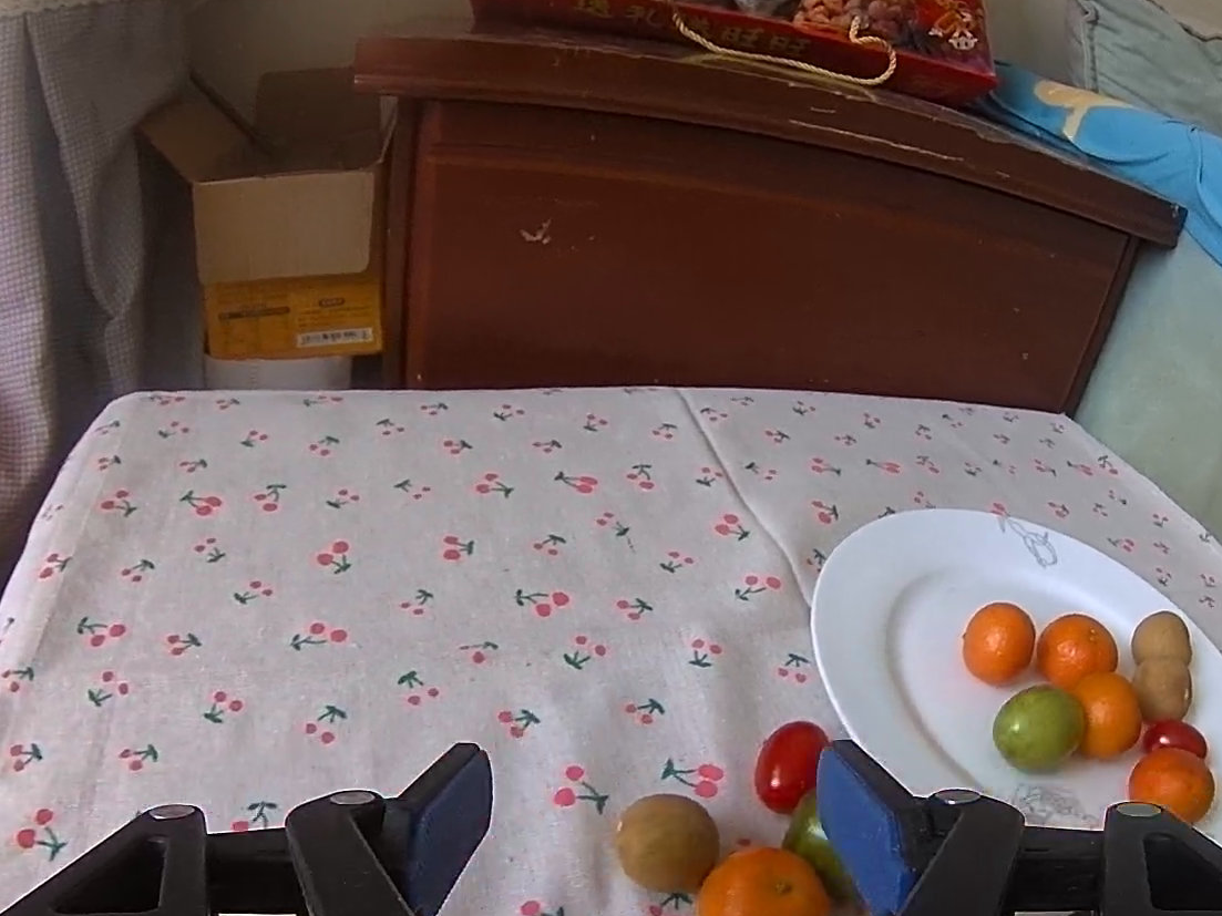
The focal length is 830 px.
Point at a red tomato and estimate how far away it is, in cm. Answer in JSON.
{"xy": [794, 745], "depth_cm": 23.5}
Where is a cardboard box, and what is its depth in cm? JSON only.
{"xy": [289, 191], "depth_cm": 44.6}
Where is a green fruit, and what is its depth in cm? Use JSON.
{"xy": [1040, 726], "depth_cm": 24.5}
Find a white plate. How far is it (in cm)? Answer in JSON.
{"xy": [899, 590], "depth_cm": 31.4}
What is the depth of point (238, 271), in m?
0.463
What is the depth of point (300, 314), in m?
0.509
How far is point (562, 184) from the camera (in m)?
0.370
